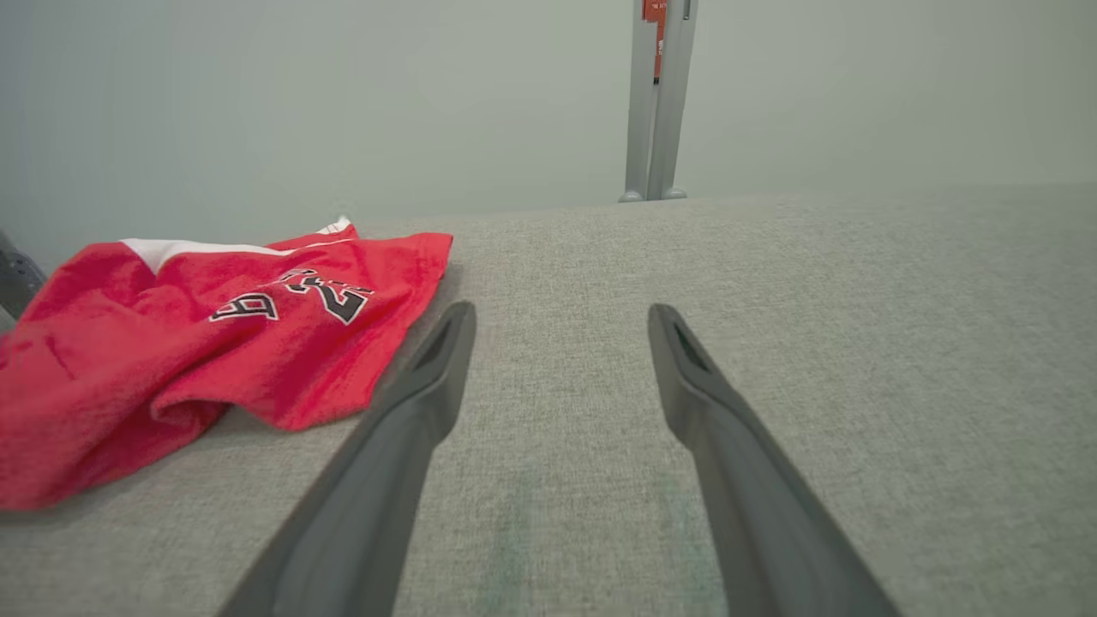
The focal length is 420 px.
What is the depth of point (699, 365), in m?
0.085
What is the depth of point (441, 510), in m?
0.137
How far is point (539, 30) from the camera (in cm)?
50.8
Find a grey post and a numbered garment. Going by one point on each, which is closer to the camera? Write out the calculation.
Grey post: at (656, 104), depth ≈ 57.3 cm
Numbered garment: at (197, 342), depth ≈ 15.4 cm
Compare the depths: 15.4 < 57.3
Closer: numbered garment
